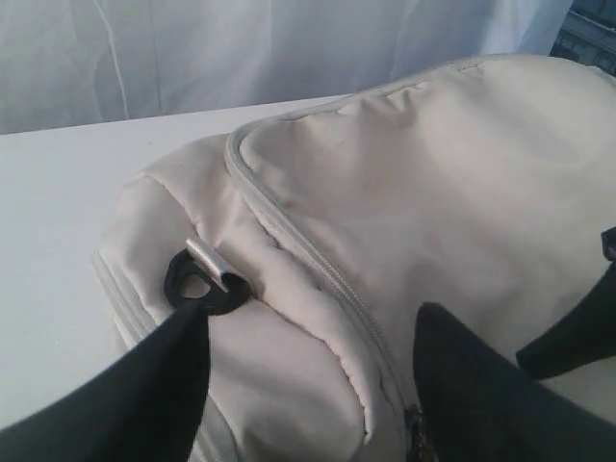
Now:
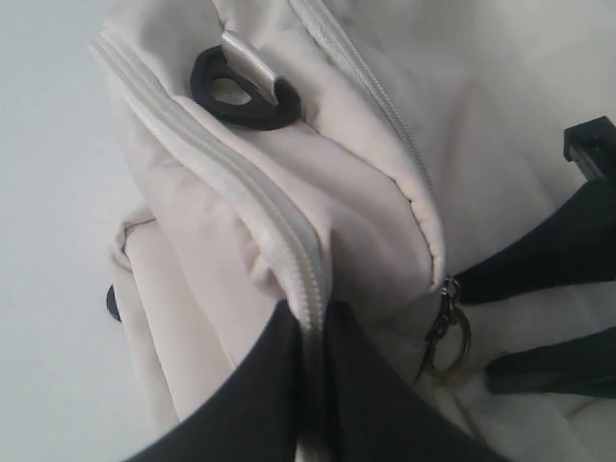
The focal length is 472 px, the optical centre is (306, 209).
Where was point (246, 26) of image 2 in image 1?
[212, 225]
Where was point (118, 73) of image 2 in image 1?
[110, 294]
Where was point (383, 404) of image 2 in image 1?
on the gripper
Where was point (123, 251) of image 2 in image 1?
hidden
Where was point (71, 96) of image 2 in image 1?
[79, 264]
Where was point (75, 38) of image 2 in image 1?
[80, 209]
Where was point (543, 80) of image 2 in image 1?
[474, 204]
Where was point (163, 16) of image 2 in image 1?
[143, 236]
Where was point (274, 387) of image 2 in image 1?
on the gripper
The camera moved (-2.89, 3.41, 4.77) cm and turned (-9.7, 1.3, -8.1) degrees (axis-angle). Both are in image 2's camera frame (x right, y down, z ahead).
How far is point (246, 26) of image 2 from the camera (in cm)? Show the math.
Same point in image 1: (212, 225)
Lens distortion: small
Without the rotation = (212, 225) rotated by (9.7, -1.3, 8.1) degrees = (204, 130)
Shift in y = 130 - 26 = 104 px
Pixels from centre = 130 - 209 = -79 px
Depth = (focal length × move down - pixels from centre × move ahead) / shift = (472 × 3.41 - (-79) × 4.77) / 104 = (1609.52 - (-376.83)) / 104 = 1986.35 / 104 = 19.1 cm
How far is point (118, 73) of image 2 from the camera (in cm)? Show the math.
Same point in image 1: (110, 294)
Lens distortion: small
Without the rotation = (110, 294) rotated by (9.7, -1.3, 8.1) degrees = (95, 185)
Shift in y = 185 - 73 = 112 px
Pixels from centre = 185 - 209 = -24 px
Depth = (focal length × move down - pixels from centre × move ahead) / shift = (472 × 3.41 - (-24) × 4.77) / 112 = (1609.52 - (-114.48)) / 112 = 1724 / 112 = 15.4 cm
